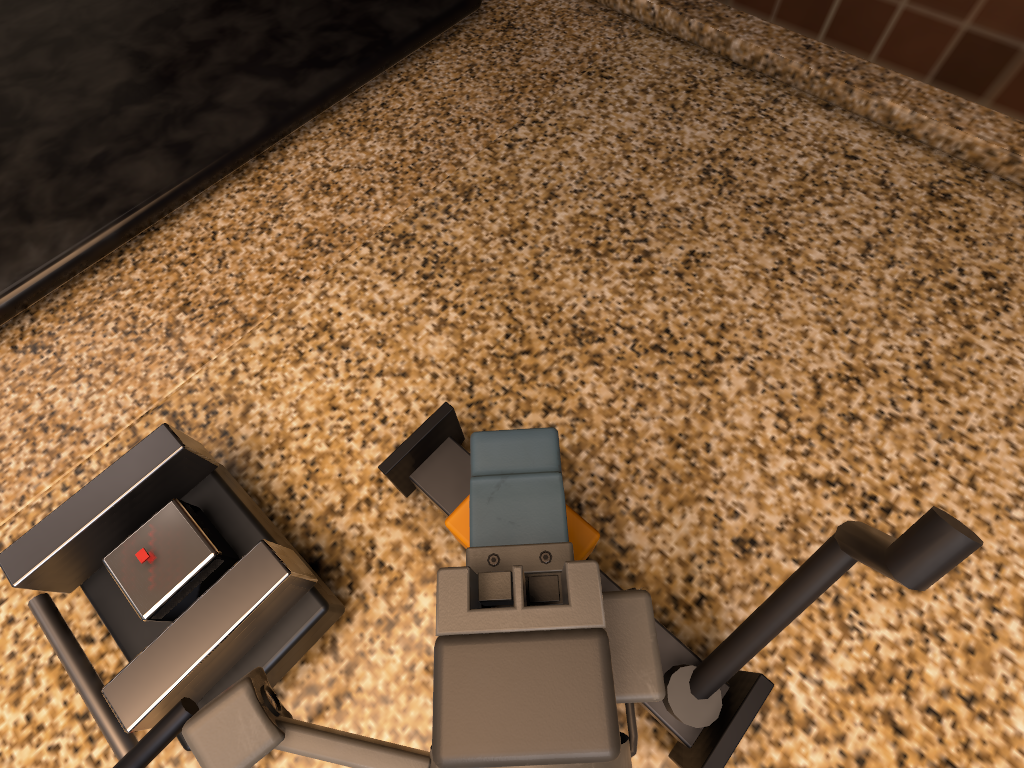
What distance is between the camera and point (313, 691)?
1.049 feet

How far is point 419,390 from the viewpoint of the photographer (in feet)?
1.342

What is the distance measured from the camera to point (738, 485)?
0.363 m

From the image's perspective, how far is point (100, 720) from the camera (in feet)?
0.882

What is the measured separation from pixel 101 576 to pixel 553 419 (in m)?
0.309

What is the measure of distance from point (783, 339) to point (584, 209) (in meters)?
0.208

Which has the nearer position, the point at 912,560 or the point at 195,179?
the point at 912,560

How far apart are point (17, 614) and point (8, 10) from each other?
2.454 ft

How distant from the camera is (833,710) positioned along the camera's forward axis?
11.90 inches

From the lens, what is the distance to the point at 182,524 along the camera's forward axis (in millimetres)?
306

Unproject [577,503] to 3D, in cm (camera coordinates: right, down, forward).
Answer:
(4.6, 8.4, 36.3)

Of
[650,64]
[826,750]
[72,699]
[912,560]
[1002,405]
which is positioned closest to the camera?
[912,560]

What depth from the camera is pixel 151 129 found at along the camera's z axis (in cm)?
52.9

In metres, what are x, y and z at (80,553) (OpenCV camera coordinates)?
(-0.253, 0.099, 0.305)

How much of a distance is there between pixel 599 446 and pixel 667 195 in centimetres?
26.0

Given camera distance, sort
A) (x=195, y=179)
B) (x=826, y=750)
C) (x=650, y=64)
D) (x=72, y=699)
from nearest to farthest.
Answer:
1. (x=826, y=750)
2. (x=72, y=699)
3. (x=195, y=179)
4. (x=650, y=64)

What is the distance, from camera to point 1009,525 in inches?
13.49

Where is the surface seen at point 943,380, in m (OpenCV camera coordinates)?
(0.325, -0.003, 0.391)

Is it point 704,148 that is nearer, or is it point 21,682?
point 21,682

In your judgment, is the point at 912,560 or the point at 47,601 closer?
the point at 912,560

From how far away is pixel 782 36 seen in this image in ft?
1.791

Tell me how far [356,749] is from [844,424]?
1.218ft

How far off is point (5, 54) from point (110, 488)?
2.099 ft
